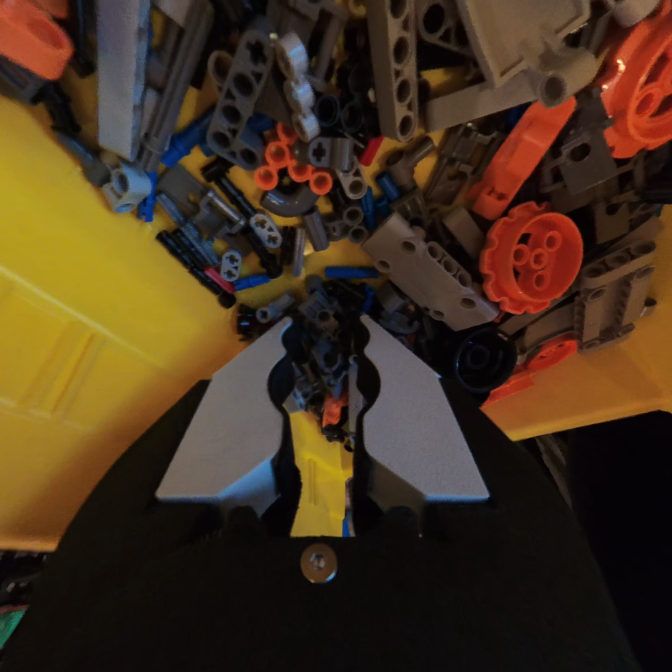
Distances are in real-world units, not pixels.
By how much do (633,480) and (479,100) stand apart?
362 mm

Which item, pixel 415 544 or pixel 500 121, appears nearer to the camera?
pixel 415 544

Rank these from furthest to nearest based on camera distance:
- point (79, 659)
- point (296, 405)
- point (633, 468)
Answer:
point (633, 468) > point (296, 405) > point (79, 659)

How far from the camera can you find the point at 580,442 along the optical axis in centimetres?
35.2

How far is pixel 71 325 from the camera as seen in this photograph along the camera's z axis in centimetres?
8.3

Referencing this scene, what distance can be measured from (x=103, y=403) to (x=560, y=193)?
15.8 cm

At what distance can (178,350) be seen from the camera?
0.374 ft

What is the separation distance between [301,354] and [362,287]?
0.043 meters

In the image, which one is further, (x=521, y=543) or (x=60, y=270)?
(x=60, y=270)

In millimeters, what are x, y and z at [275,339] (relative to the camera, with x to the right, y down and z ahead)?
(-22, 2, 113)

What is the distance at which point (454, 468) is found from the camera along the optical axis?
68 mm

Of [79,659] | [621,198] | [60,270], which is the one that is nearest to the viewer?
[79,659]

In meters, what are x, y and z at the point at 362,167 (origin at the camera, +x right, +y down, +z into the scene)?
(0.009, -0.058, 0.110)

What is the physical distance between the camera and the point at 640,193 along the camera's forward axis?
10.9cm

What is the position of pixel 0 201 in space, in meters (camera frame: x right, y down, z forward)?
(-0.082, -0.033, 0.075)

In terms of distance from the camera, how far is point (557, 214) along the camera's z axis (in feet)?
0.353

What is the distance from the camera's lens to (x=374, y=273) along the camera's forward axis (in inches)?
5.41

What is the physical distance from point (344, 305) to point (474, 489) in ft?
0.315

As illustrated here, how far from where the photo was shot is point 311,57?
3.18 inches

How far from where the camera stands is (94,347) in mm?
87
